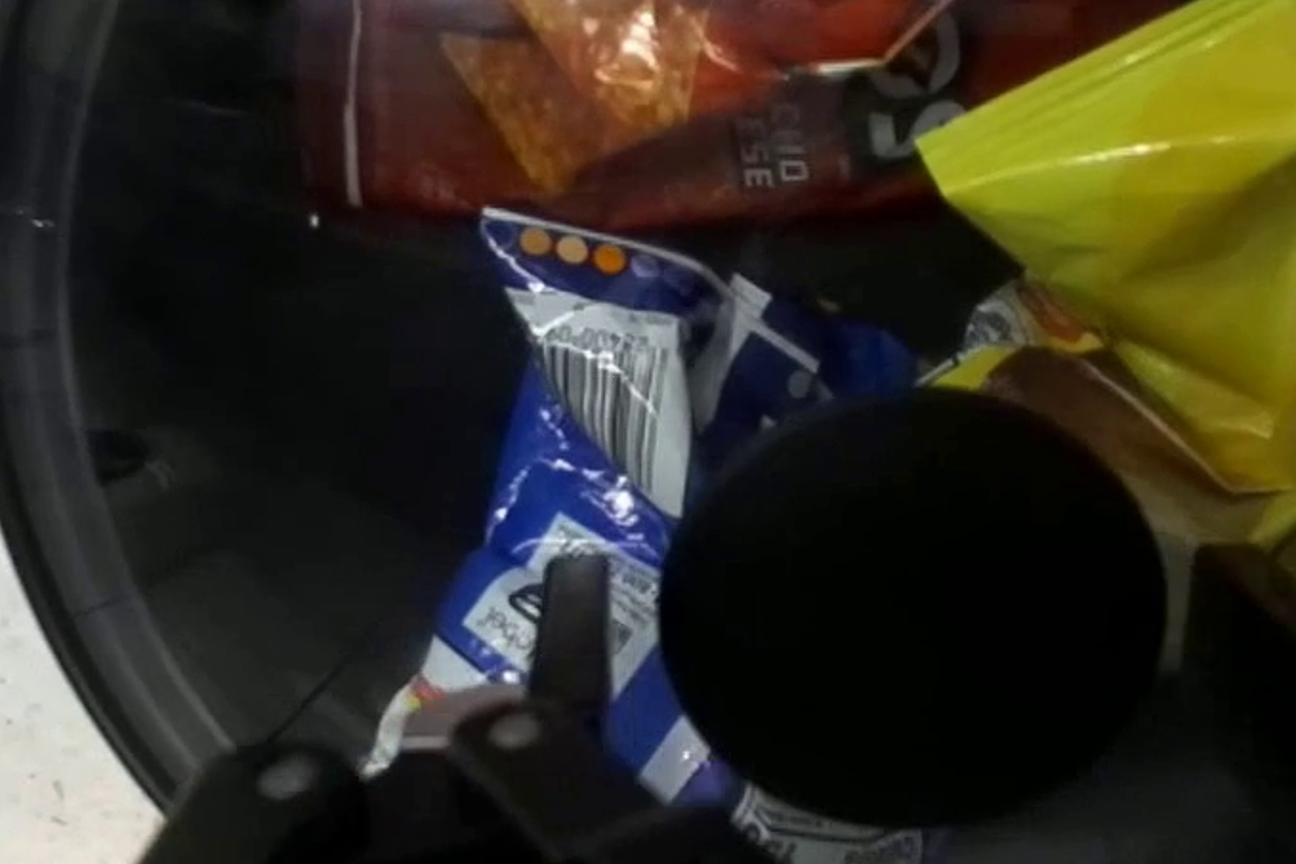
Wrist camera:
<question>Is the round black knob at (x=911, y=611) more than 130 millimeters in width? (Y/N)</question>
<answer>N.</answer>
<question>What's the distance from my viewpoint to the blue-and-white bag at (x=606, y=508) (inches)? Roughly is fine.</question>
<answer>9 inches.</answer>
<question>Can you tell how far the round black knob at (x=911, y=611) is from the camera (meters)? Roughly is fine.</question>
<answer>0.15 meters.</answer>
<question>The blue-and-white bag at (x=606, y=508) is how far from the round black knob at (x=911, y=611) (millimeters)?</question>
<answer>99 millimeters.</answer>
